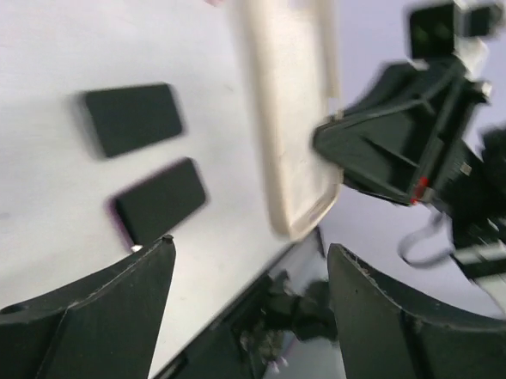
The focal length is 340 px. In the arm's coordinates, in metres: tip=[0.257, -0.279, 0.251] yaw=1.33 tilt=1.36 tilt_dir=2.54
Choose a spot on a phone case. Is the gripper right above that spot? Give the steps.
Phone case: pixel (289, 34)
Where the gripper would land: (3, 269)
Offset right in the picture ≈ 0.002 m
Offset up in the picture ≈ 0.108 m
Picture right, in the arm's axes = (cos(yaw), sin(yaw)) = (cos(1.33), sin(1.33)) = (0.238, 0.971)
Picture up, in the arm's axes = (-sin(yaw), cos(yaw)) = (-0.971, 0.238)
Move = offset right × picture right + offset up × picture up = 0.002 × (0.238, 0.971) + 0.108 × (-0.971, 0.238) = (-0.104, 0.028) m
New position = tip + move = (0.257, -0.279) + (-0.104, 0.028) = (0.153, -0.251) m
Distance to move = √((-0.104)² + 0.028²) = 0.108 m
Lined up (within 0.02 m)? 0.108 ≥ 0.02, so no
